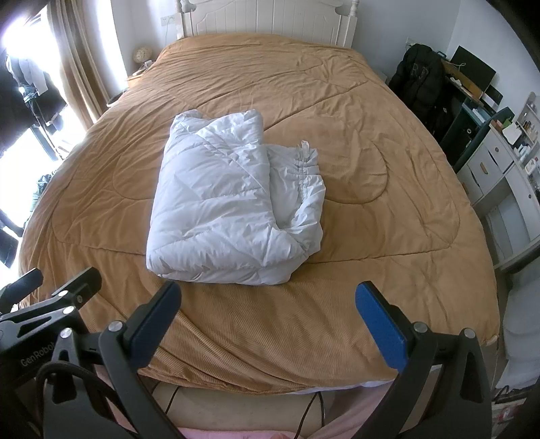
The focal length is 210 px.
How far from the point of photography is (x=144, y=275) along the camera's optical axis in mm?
380

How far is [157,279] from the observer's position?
377 mm

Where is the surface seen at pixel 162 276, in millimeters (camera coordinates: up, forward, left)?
(-97, 349, 204)

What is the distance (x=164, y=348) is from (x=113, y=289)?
17.7cm

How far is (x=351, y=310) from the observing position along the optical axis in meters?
0.355

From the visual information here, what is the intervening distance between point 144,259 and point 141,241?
4.5 cm

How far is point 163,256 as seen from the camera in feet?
1.068

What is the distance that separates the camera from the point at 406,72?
0.967m

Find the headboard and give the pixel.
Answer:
[270, 17]

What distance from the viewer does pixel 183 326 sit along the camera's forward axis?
348 millimetres

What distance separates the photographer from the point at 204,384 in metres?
0.309

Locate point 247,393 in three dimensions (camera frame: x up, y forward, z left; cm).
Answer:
(-34.8, 32.0, 4.6)

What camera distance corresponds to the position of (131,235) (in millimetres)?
419
